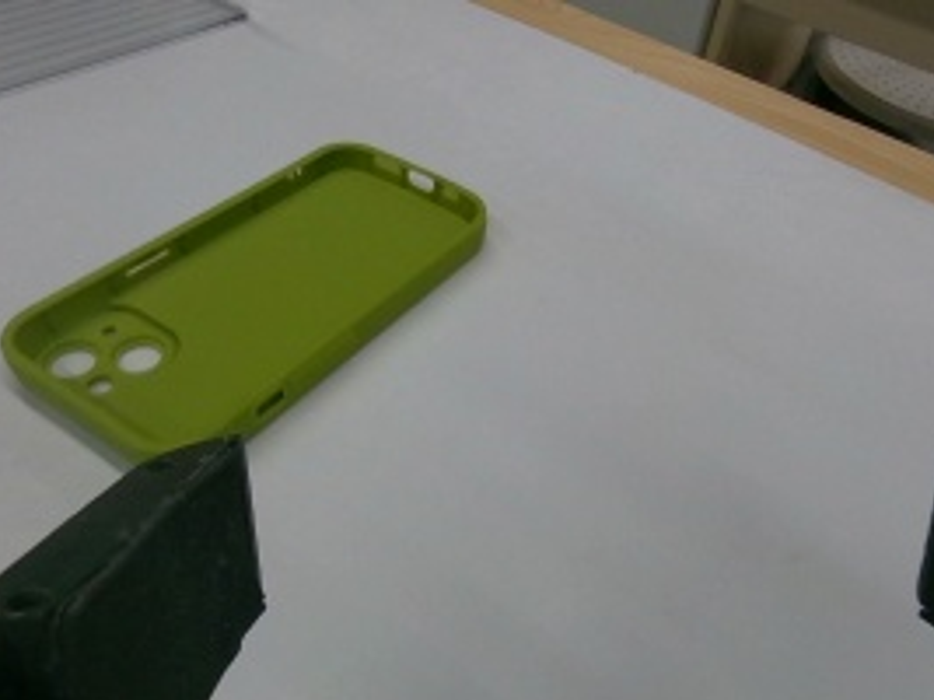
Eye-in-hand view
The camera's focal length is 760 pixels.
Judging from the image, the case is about 154mm long.
